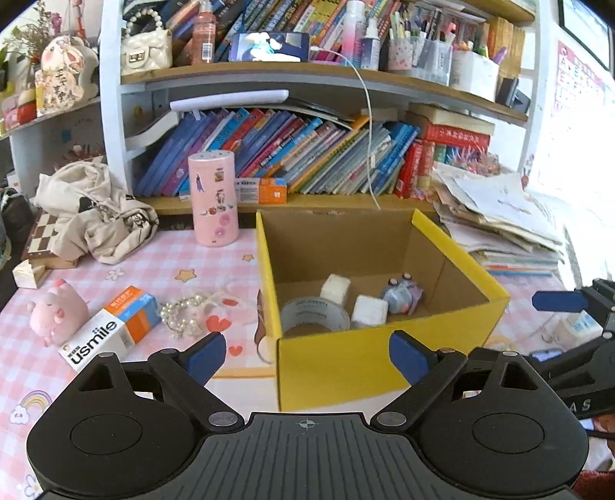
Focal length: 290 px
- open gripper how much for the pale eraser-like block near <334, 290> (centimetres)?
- 3.2 centimetres
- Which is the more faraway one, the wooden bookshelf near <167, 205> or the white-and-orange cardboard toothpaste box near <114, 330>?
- the wooden bookshelf
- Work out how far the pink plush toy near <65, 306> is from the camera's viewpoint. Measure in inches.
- 9.7 inches
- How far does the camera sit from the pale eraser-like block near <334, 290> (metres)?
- 0.350 metres
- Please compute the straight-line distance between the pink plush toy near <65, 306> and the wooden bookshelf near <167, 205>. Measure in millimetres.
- 365 millimetres
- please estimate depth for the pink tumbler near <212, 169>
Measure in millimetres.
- 431 millimetres
